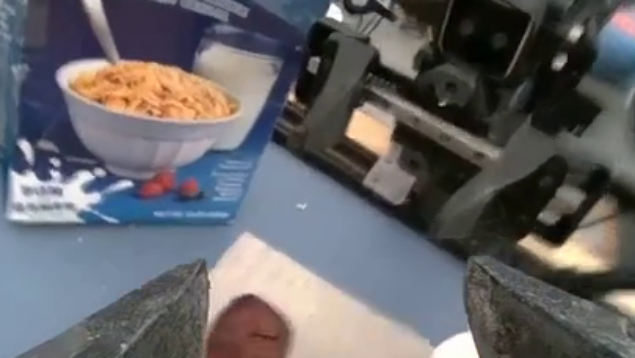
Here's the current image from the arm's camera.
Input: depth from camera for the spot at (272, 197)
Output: I'd estimate 536 mm.
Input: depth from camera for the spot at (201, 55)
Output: I'd estimate 354 mm.
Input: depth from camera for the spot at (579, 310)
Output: I'd estimate 80 mm.
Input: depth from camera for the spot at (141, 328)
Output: I'd estimate 71 mm.
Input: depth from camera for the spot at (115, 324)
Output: I'd estimate 73 mm.
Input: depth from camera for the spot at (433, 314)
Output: I'd estimate 498 mm.
